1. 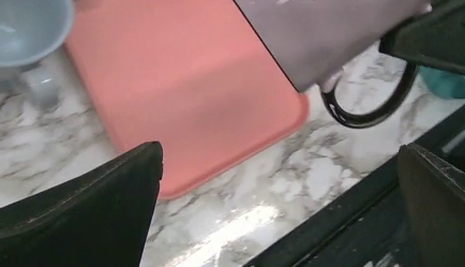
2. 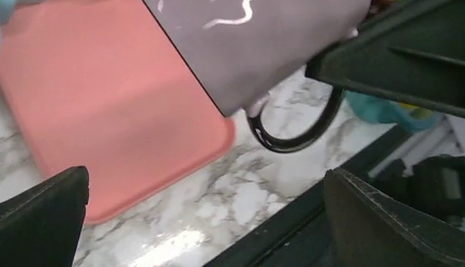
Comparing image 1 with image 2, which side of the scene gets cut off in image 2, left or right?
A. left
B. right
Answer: A. left
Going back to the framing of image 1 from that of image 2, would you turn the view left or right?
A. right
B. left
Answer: B. left
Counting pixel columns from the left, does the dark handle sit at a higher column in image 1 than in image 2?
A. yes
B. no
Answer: A. yes
